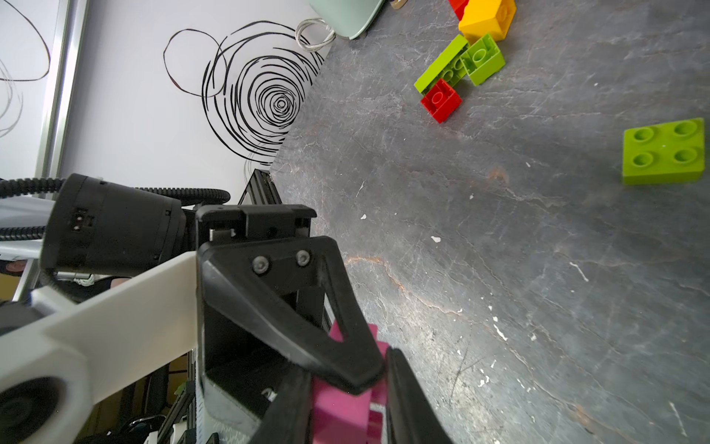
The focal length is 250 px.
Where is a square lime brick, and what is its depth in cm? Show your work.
Position in the image: (482, 59)
Endpoints: (472, 45), (492, 74)
Size in pixels = sqrt((492 - 472)^2 + (74 - 45)^2) = 35 px
Actual size: about 3.8 cm
Distance from the camera = focal length * actual size / size in pixels = 250 * 3.8 / 35 = 27.1 cm
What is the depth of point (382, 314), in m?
0.301
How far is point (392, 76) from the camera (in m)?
0.382
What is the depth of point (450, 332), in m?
0.240
